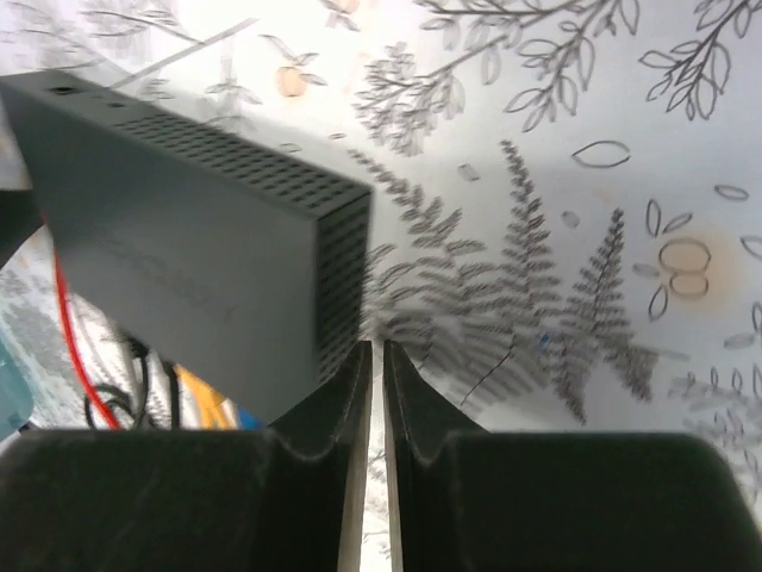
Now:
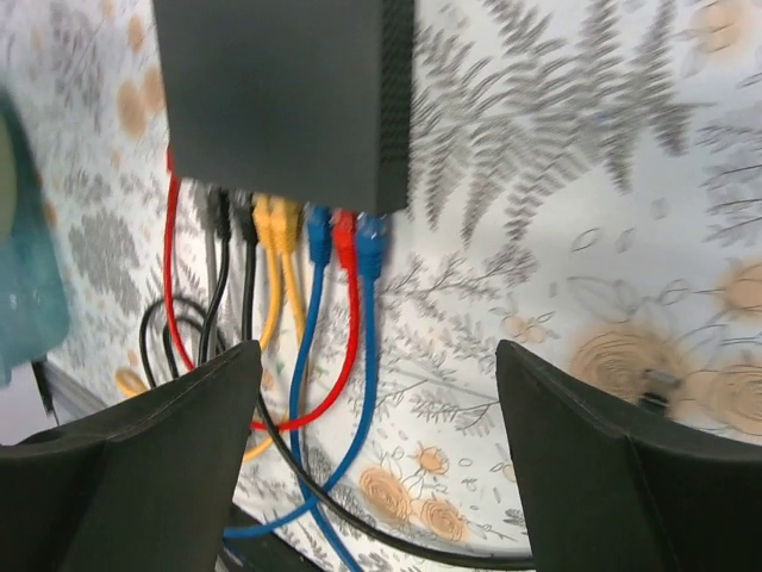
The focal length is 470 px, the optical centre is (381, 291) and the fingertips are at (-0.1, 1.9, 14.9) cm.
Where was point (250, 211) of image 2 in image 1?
[168, 364]
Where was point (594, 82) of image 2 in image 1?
[529, 300]
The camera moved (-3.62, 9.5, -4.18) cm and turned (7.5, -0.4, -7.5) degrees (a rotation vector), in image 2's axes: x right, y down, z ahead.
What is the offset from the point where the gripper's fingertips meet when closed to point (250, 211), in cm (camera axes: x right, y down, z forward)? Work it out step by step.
In image 1: (168, 364)
Lens distortion: small
With the camera's turn undone = (168, 364) rotated by (-7.5, 0.4, 7.5) degrees = (155, 399)
Parallax in y = 399 - 211 = 188 px
Pixels from centre = 399 - 291 = 108 px
Depth = (focal length · move down - pixels from centre · move ahead) / parallax = (470 · 9.5 - 108 · (-4.18)) / 188 = (4465 - (-451.44)) / 188 = 4916.44 / 188 = 26.2 cm
Right of the camera = (x - centre x) · depth / focal length = (250 - 381) · 26.2 / 470 = -7.3 cm
Down from the camera = (y - centre y) · depth / focal length = (211 - 291) · 26.2 / 470 = -4.5 cm
Offset = (right, down, depth) - fingertips = (-7.3, -4.5, 26.2) - (-0.1, 1.9, 14.9) = (-7.2, -6.4, 11.3) cm
Between the fingers? no
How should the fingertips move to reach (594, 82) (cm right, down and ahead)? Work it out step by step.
In image 1: (529, 300)
Lens distortion: small
With the camera's turn undone = (529, 300) rotated by (-7.5, 0.4, 7.5) degrees = (528, 382)
Parallax in y = 382 - 82 = 300 px
Pixels from centre = 382 - 291 = 91 px
Depth = (focal length · move down - pixels from centre · move ahead) / parallax = (470 · 9.5 - 91 · (-4.18)) / 300 = (4465 - (-380.38)) / 300 = 4845.38 / 300 = 16.2 cm
Right of the camera = (x - centre x) · depth / focal length = (594 - 381) · 16.2 / 470 = 7.3 cm
Down from the camera = (y - centre y) · depth / focal length = (82 - 291) · 16.2 / 470 = -7.2 cm
Offset = (right, down, depth) - fingertips = (7.3, -7.2, 16.2) - (-0.1, 1.9, 14.9) = (7.4, -9.1, 1.3) cm
Between the fingers? no
